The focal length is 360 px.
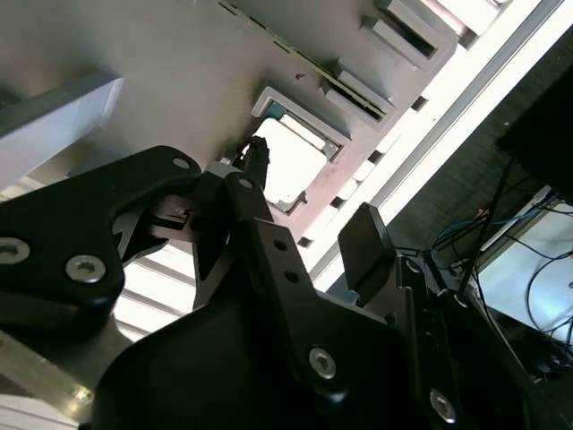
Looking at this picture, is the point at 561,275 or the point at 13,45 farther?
the point at 561,275

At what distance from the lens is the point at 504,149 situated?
1.055m

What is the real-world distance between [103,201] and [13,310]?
3.1 cm

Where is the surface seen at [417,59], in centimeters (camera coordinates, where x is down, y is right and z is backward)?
(-7.1, 6.1, -16.3)

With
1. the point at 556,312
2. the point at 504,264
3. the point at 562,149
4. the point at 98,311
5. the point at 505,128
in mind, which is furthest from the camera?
the point at 556,312

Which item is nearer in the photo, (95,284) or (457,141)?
(95,284)

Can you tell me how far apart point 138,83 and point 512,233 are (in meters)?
1.249

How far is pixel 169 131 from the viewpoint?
0.684 feet

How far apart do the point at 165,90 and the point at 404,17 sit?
12.7 cm

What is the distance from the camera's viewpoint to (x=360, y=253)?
14.0cm

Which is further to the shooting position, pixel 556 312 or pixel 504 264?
pixel 556 312

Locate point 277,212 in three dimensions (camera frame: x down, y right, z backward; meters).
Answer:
(0.000, -0.005, -0.222)

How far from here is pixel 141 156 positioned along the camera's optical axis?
0.103m

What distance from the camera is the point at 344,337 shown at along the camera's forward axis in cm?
8.2

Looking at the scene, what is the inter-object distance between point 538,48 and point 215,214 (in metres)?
0.198

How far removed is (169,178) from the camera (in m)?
0.101

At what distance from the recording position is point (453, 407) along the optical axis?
2.74 inches

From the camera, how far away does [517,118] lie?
104.7cm

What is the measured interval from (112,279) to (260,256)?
0.032m

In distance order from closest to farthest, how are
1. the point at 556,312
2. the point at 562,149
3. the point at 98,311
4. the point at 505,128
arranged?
the point at 98,311, the point at 562,149, the point at 505,128, the point at 556,312

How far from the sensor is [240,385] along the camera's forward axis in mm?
63

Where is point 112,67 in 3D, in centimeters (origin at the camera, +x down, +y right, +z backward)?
(-7.8, -9.4, -19.0)

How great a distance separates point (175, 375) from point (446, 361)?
0.199 feet
